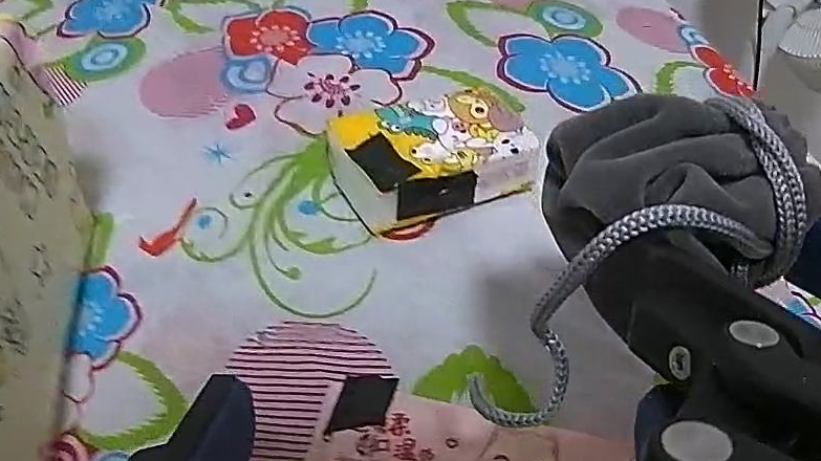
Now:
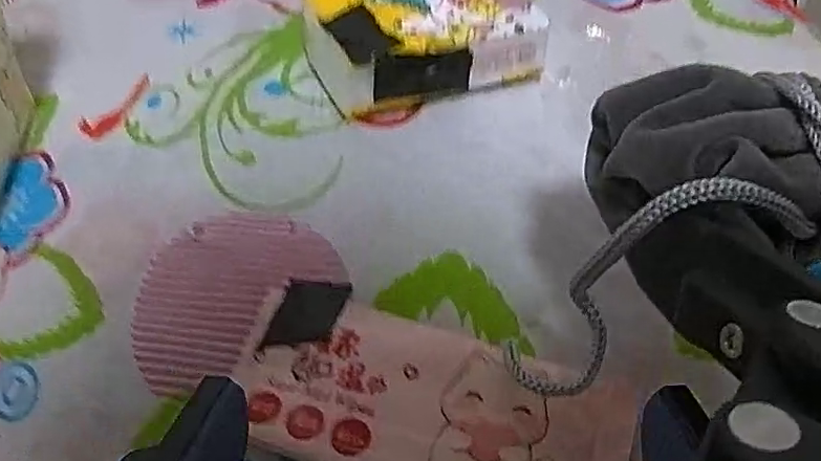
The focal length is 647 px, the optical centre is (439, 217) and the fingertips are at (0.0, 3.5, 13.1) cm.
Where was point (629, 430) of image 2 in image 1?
out of view
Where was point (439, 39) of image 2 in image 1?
[449, 164]
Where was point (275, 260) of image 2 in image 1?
[330, 359]
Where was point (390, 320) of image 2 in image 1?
[430, 403]
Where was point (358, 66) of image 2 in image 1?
[383, 192]
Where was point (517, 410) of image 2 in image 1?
out of view
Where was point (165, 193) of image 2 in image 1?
[227, 305]
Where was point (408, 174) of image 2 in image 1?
[430, 280]
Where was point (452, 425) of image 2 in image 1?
out of view
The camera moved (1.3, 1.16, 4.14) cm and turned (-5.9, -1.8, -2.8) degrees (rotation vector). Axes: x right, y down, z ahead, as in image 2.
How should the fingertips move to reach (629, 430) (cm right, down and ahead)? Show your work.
Match in image 1: out of view, so can't triangulate
Estimated depth ≈ 13.7 cm
Right of the camera ≈ 4.3 cm
Down from the camera ≈ 4.8 cm
From the fingertips = (right, down, depth) - fingertips = (4.3, 4.8, 13.7) - (0.0, 3.5, 13.1) = (4.3, 1.3, 0.6) cm
Between the fingers? maybe
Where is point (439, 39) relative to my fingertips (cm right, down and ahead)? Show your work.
Match in image 1: (449, 164)
Lens distortion: too large to triangulate
Estimated depth ≈ 19.8 cm
Right of the camera ≈ 0.0 cm
Down from the camera ≈ -5.6 cm
From the fingertips = (right, down, depth) - fingertips = (0.0, -5.6, 19.8) - (0.0, 3.5, 13.1) = (0.0, -9.1, 6.7) cm
Between the fingers? no
